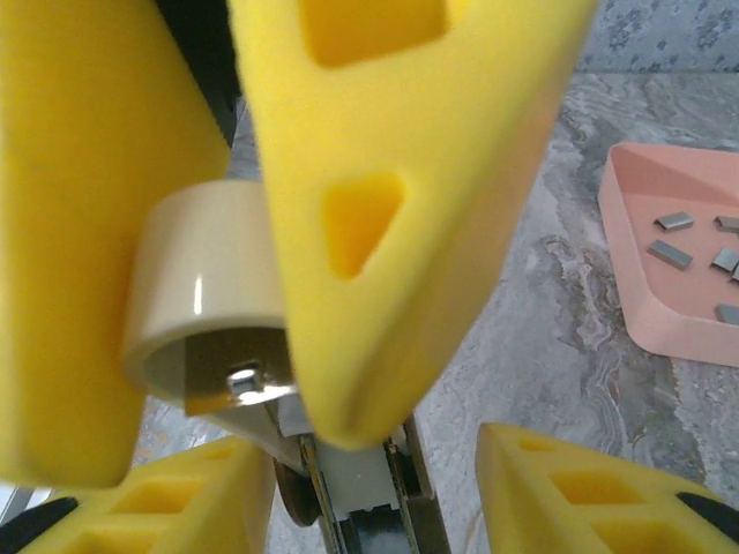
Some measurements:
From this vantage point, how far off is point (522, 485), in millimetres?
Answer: Around 68 millimetres.
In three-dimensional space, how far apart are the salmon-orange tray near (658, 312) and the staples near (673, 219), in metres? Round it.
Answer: That's roughly 0.14 metres.
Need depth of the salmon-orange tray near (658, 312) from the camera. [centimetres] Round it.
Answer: It's about 25 centimetres away.
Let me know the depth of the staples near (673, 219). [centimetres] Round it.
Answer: It's about 35 centimetres away.
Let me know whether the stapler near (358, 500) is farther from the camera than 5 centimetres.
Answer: yes
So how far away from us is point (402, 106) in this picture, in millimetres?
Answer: Close to 28 millimetres.
